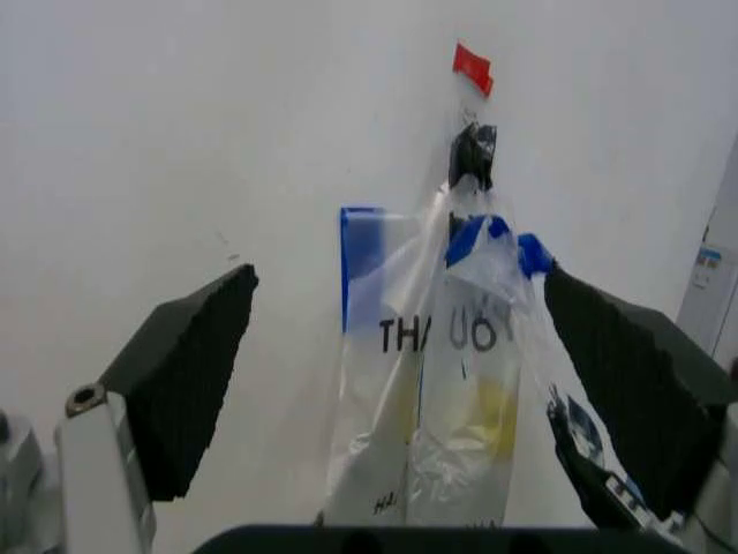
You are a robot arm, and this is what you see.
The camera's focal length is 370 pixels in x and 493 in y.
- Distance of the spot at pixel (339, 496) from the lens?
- Maybe 41.7 centimeters.
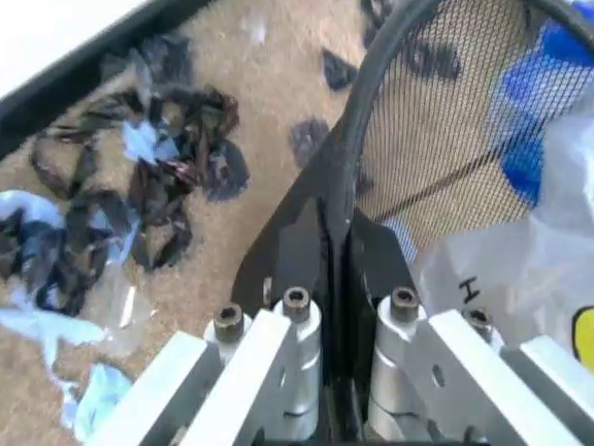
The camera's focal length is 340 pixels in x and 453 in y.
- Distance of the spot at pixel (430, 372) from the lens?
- Maybe 7.3 centimeters.
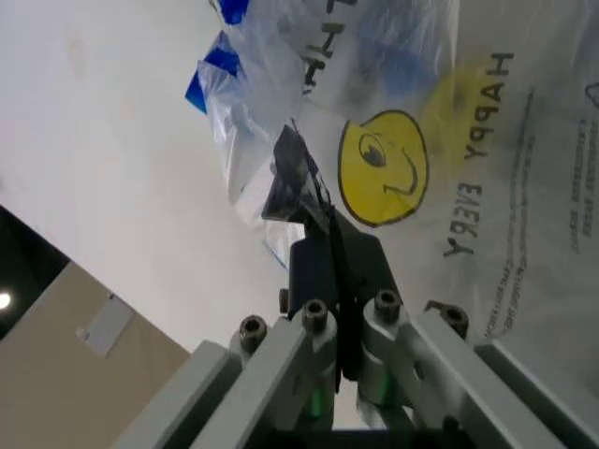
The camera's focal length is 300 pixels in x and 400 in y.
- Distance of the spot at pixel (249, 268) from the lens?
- Maybe 56.6 centimeters.
